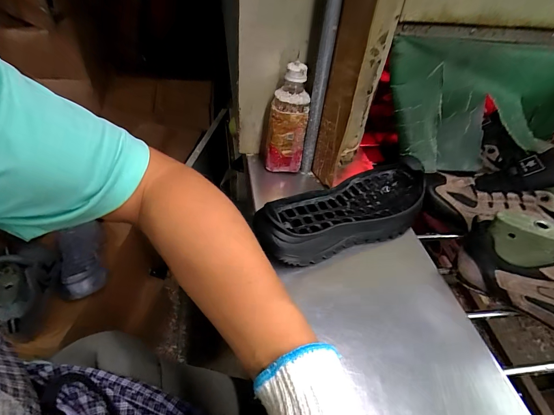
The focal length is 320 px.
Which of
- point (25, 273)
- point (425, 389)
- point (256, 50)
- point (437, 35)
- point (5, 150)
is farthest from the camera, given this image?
point (256, 50)

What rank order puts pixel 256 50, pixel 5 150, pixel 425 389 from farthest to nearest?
pixel 256 50 → pixel 425 389 → pixel 5 150

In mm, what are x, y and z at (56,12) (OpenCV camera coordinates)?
(-772, -681, 1089)

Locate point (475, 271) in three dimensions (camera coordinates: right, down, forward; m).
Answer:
(0.271, 0.088, 0.441)

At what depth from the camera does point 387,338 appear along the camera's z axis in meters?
0.356

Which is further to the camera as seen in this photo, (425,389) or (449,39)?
(449,39)

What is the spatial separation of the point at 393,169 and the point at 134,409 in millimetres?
506

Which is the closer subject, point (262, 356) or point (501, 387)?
point (262, 356)

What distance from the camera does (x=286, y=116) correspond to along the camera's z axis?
0.493 metres

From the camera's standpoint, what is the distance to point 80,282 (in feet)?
2.359

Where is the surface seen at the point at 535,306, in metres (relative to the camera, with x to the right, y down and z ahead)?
(0.320, 0.122, 0.399)

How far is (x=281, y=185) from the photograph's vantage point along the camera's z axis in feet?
1.876

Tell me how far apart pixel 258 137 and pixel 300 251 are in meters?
0.261

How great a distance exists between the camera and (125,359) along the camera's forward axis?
42.3 centimetres

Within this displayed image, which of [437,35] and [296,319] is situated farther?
[437,35]

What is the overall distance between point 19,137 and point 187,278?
0.154 m

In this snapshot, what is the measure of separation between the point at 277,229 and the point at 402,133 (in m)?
0.327

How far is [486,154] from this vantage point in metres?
0.573

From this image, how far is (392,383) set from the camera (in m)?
0.319

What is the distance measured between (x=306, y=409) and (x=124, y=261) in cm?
91.8

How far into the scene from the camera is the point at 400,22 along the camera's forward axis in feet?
1.609

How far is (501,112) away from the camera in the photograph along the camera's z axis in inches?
21.14

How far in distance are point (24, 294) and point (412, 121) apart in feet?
2.659
